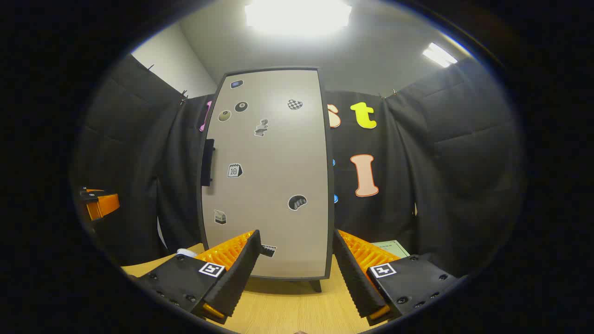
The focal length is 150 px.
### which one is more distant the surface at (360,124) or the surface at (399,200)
the surface at (360,124)

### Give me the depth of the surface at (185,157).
0.84 m

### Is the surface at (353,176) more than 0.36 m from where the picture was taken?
yep

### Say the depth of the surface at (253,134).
0.38 m

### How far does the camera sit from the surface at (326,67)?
1.66 m

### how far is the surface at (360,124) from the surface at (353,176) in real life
0.40 m

